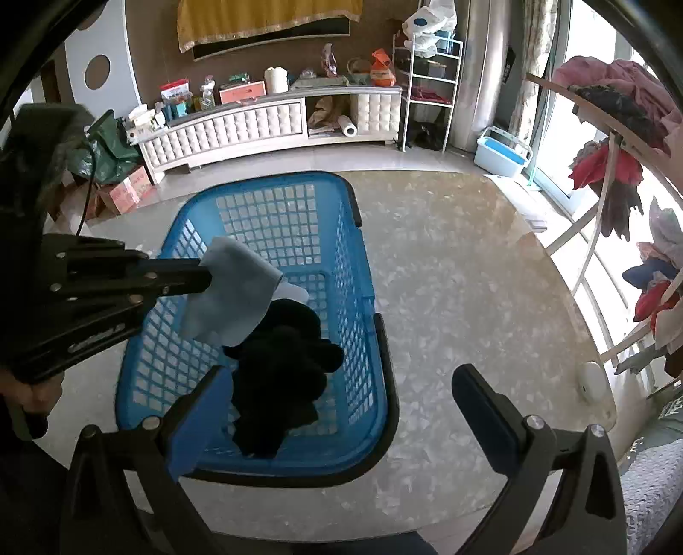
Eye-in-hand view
1. Locate a blue plastic laundry basket with one point.
(367, 341)
2. Of point (296, 83) and point (446, 125), which has the smaller depth?
point (296, 83)
3. quick q: the light blue cloth under 0.09 meters from the cam? (Y/N)
N
4. Give the pixel coordinates of a white cabinet.
(264, 124)
5. How far from the camera would you say the black garment at (286, 375) is? (Unit: m)
0.159 meters
